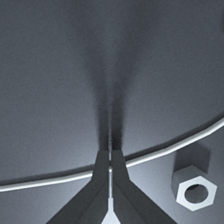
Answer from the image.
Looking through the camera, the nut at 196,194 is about 5.3 inches away.
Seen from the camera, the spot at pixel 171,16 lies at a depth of 4.2 inches.
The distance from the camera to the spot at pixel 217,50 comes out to 4.4 inches.
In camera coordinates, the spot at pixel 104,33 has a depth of 4.4 inches.
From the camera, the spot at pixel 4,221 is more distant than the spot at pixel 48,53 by 1.6 inches.
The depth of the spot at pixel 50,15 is 4.3 inches.
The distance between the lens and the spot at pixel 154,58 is 4.5 inches.
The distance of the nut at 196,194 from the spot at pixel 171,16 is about 5.0 inches.
